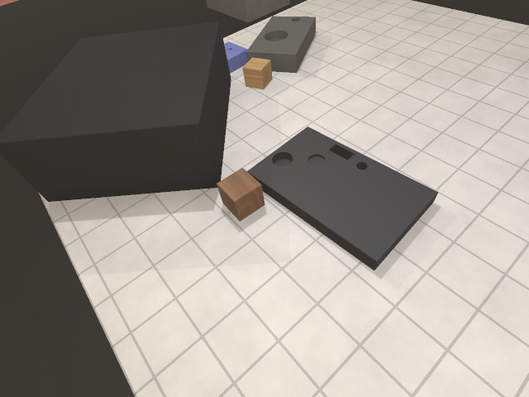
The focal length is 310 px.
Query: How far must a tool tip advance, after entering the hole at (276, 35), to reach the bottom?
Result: 1.5 cm.
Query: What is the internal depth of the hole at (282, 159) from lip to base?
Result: 1.0 cm.
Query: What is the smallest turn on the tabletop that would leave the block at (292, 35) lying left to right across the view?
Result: 72°.
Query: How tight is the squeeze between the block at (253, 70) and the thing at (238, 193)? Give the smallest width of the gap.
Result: 21.5 cm.
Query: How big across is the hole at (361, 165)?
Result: 1.3 cm.
